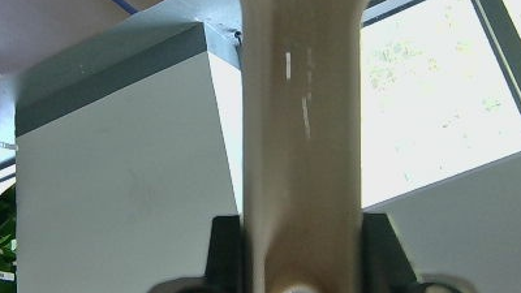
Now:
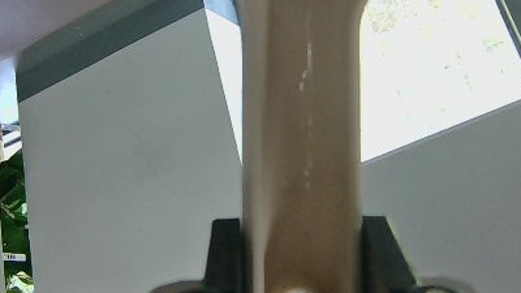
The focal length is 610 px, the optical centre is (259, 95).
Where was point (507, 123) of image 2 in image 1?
[505, 175]
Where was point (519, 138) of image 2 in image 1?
[517, 191]
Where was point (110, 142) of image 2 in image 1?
[105, 180]
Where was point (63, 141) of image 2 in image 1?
[58, 177]
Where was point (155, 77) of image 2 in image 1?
[155, 117]
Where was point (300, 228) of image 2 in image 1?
moved
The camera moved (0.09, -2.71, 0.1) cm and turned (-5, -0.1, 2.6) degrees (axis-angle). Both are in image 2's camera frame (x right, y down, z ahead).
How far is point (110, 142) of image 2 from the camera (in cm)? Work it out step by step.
Match in image 1: (105, 180)
Lens distortion: small
Without the rotation = (105, 180) rotated by (5, 0.1, -2.6) degrees = (110, 133)
Shift in y = 133 - 142 = -9 px, too small to triangulate
Depth by eye ~ 197.2 cm
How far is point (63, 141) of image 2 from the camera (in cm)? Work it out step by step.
Match in image 1: (58, 177)
Lens distortion: small
Without the rotation = (58, 177) rotated by (5, 0.1, -2.6) degrees = (64, 132)
Shift in y = 132 - 141 = -9 px, too small to triangulate
Depth by eye ~ 207.8 cm
